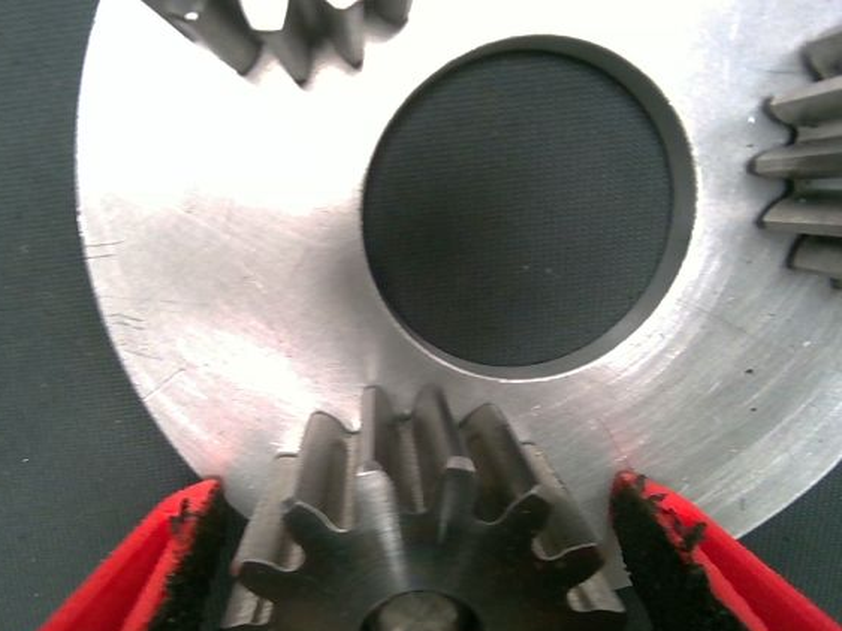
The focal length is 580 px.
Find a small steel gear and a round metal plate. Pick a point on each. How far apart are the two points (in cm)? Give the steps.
Small steel gear: pixel (418, 561), depth ≈ 7.4 cm
Round metal plate: pixel (249, 320), depth ≈ 9.2 cm
Offset in the image plane ≈ 4.1 cm
Depth offset = 9.2 − 7.4 = 1.8 cm
Straight-line distance = √(offset in the image plane² + depth offset²) = √(4.1² + 1.8²) = 4.5 cm
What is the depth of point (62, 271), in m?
0.10
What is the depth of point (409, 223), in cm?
9.3
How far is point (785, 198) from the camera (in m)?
0.09
